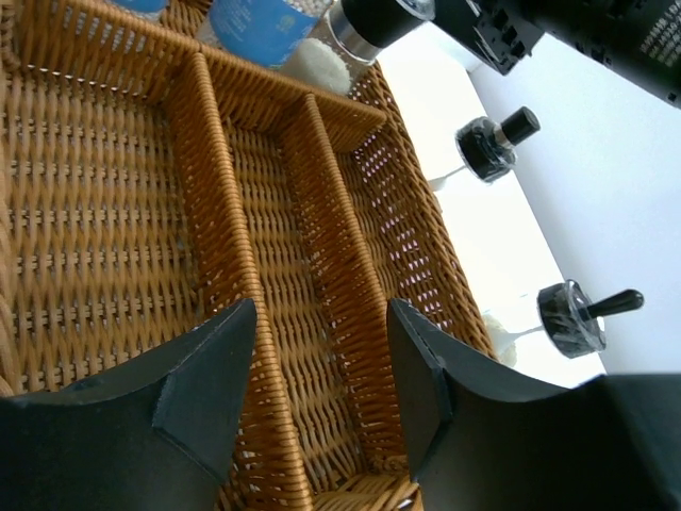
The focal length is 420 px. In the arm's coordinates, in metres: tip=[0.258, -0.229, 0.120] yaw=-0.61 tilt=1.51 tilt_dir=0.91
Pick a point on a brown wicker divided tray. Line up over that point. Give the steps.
Brown wicker divided tray: pixel (181, 181)
Going straight down, the gripper lands at: (199, 378)
Gap right in the image ≈ -0.038 m
Gap up in the image ≈ 0.109 m
Image right, in the arm's axes = (cos(yaw), sin(yaw)) = (cos(-0.61), sin(-0.61)) = (0.820, -0.573)
Image up, in the arm's axes = (-sin(yaw), cos(yaw)) = (0.573, 0.820)
Move = gap right × image right + gap up × image up = -0.038 × (0.820, -0.573) + 0.109 × (0.573, 0.820) = (0.031, 0.111) m
New position = tip + move = (0.258, -0.229) + (0.031, 0.111) = (0.289, -0.118) m
Distance to move = √(0.031² + 0.111²) = 0.115 m
Already lined up (within 0.02 m)? 0.115 ≥ 0.02, so no
